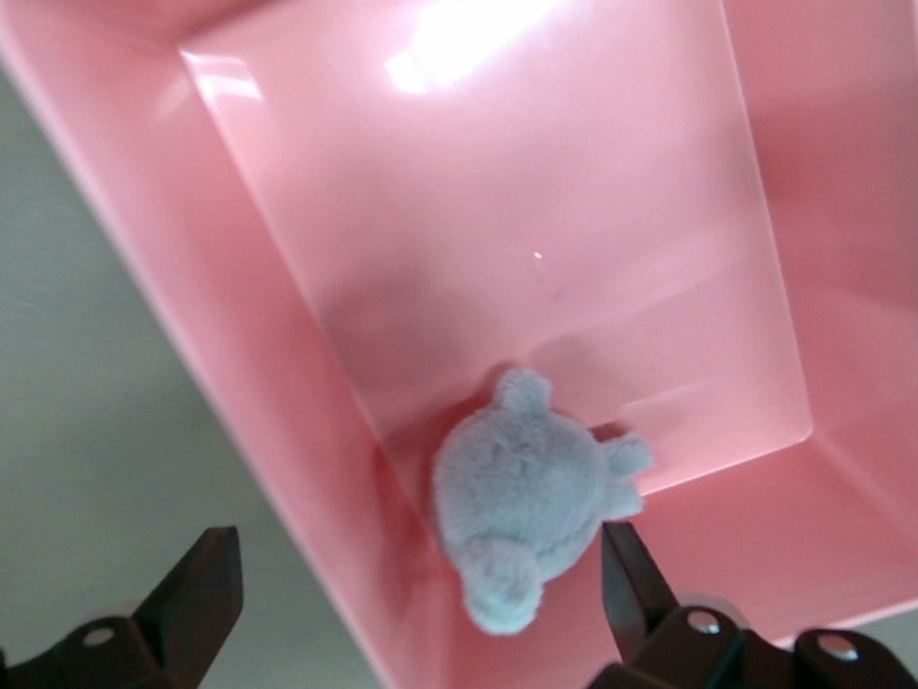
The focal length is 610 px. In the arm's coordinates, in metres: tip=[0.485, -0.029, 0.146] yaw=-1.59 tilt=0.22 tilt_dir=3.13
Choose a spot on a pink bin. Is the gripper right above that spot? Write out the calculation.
Pink bin: at (583, 168)
Spot straight below the gripper: (435, 335)
Error right in the image ≈ 0.068 m
Error up in the image ≈ 0.080 m
Image right, in the arm's axes = (cos(yaw), sin(yaw)) = (cos(-1.59), sin(-1.59)) = (-0.019, -1.000)
Image up, in the arm's axes = (-sin(yaw), cos(yaw)) = (1.000, -0.019)
Move = error right · image right + error up · image up = 0.068 · (-0.019, -1.000) + 0.080 · (1.000, -0.019) = (0.079, -0.070) m
Goal = tip + move = (0.485, -0.029) + (0.079, -0.070) = (0.564, -0.099) m
Length of the move = √(0.079² + (-0.070)²) = 0.106 m
Lined up (within 0.02 m)? 0.106 ≥ 0.02, so no
